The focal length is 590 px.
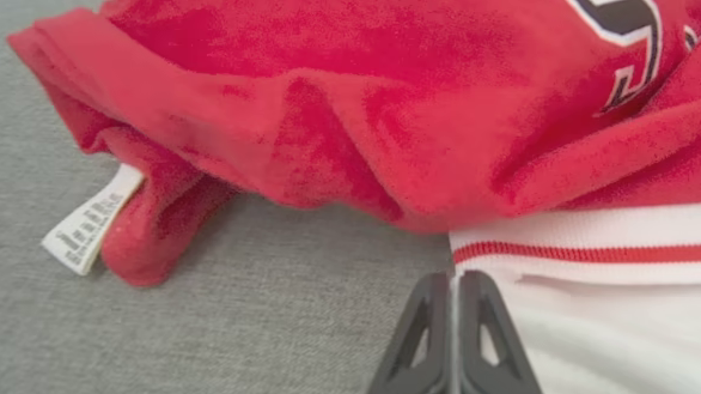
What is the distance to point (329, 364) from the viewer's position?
13.5 centimetres

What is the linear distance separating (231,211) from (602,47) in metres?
0.111

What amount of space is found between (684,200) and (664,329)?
0.030m

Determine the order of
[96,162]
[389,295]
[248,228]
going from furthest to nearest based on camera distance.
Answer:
[96,162], [248,228], [389,295]

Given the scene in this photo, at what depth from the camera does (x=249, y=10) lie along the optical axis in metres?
0.157

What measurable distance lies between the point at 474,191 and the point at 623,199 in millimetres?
36

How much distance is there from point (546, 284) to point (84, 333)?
11.5 cm

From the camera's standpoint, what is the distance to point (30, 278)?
0.177 meters

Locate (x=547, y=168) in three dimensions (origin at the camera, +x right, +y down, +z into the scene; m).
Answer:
(0.040, -0.006, 0.117)

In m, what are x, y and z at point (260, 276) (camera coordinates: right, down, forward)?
(-0.023, 0.021, 0.159)

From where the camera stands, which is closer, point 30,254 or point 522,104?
point 522,104

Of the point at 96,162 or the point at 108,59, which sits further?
the point at 96,162

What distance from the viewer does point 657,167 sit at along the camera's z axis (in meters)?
0.122

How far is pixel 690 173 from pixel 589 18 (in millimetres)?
40

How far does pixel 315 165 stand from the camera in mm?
129

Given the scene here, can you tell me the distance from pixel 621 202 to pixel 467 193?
1.44 inches

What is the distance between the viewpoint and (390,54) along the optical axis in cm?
13.9

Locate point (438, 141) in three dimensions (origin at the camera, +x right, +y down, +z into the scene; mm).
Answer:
(18, -11, 120)

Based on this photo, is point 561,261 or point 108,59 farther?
point 108,59

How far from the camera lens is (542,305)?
0.115 metres

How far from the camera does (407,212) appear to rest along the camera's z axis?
0.119 meters

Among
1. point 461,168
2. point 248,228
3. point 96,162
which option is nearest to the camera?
point 461,168

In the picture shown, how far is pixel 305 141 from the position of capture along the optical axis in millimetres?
129
